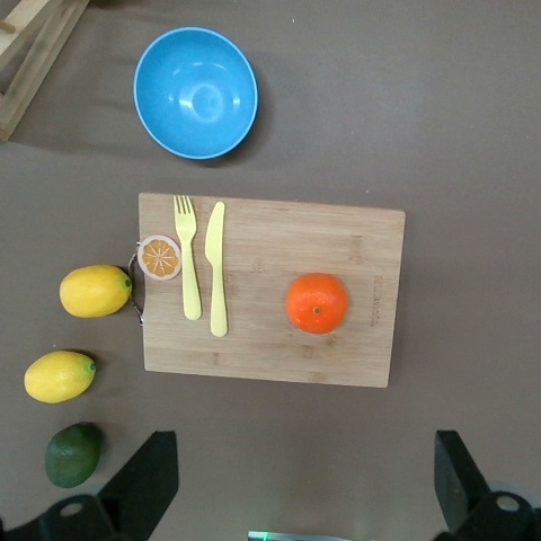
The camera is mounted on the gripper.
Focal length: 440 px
Lining my fingers up with the yellow plastic fork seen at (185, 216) takes a sideways move of 0.175 m to the left.
In end-effector coordinates, the vertical delta from the gripper's pointing axis to the yellow plastic fork is 0.101 m up.
Projected onto the approach axis, the distance from the fingertips to the yellow plastic fork comes to 0.385 m.
From the fingertips, the distance to the orange seen at (317, 301) comes to 0.346 m.
